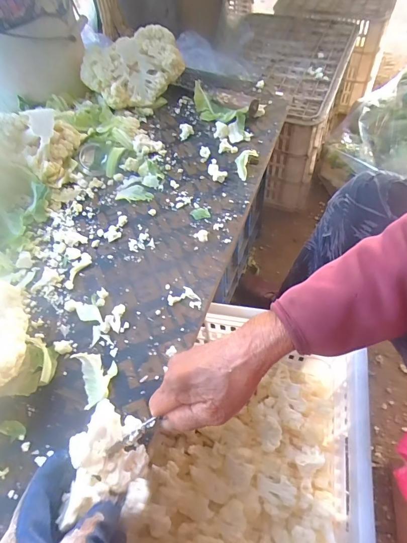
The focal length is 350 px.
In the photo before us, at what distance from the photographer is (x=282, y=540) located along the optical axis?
448 mm

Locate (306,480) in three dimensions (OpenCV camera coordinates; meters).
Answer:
(0.141, 0.285, 0.481)

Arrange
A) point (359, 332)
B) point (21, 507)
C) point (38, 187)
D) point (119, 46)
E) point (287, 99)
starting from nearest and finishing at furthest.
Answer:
point (21, 507)
point (359, 332)
point (38, 187)
point (119, 46)
point (287, 99)

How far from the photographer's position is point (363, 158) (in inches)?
34.22

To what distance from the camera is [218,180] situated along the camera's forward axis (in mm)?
541

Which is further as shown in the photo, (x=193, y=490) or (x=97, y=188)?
(x=97, y=188)

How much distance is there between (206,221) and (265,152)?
0.573 feet

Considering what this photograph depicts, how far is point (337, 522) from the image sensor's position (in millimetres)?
427

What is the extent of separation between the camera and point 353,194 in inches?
15.55

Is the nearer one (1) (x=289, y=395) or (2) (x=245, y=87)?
(1) (x=289, y=395)

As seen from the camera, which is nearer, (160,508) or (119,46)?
(160,508)

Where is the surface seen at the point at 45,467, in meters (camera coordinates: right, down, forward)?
(-0.130, 0.161, 0.290)

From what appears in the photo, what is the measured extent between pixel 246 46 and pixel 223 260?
0.712 metres

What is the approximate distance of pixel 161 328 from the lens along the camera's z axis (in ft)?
1.350

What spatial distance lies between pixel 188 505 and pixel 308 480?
0.546 feet

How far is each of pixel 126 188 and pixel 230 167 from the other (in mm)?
165

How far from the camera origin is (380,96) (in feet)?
3.158

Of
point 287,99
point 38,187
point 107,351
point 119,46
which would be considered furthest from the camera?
point 287,99

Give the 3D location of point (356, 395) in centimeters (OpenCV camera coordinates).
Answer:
(18.6, 15.2, 42.9)

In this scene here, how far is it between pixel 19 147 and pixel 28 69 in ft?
0.492

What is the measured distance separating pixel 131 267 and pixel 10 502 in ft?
0.885

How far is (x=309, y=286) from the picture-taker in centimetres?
30.5

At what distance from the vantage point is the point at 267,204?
37.10 inches
